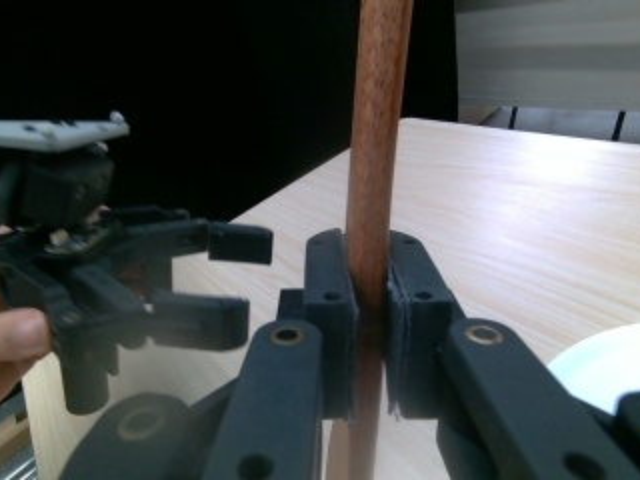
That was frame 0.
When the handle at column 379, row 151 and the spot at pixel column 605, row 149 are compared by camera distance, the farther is the spot at pixel column 605, row 149.
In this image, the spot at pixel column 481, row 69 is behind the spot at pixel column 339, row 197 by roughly 104.8 cm.
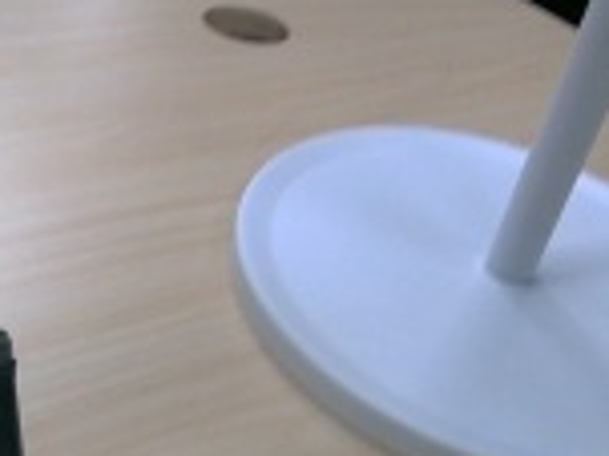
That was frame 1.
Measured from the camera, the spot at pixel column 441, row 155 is 39.6 cm away.
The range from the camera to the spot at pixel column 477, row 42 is 56.0 cm.
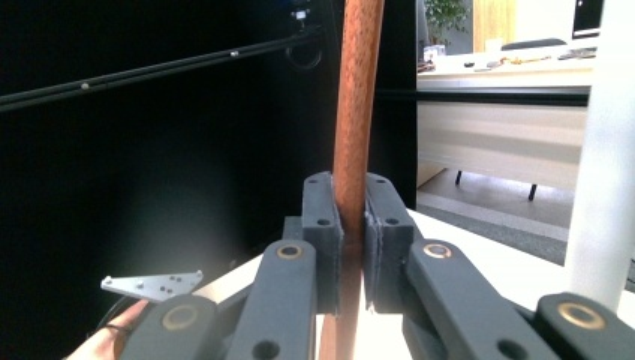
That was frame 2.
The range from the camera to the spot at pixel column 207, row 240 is 140.6 cm.
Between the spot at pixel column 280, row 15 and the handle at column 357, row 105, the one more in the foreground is the handle at column 357, row 105.
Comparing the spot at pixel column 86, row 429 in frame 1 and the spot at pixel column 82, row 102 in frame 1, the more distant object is the spot at pixel column 82, row 102 in frame 1.
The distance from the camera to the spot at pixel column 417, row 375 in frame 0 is 8.1 cm.
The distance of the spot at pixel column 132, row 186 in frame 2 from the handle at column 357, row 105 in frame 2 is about 129.5 cm.
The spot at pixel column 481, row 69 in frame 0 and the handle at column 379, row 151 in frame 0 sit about 172.3 cm from each other.
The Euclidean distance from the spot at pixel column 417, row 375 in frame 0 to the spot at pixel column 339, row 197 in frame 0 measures 46.3 cm.
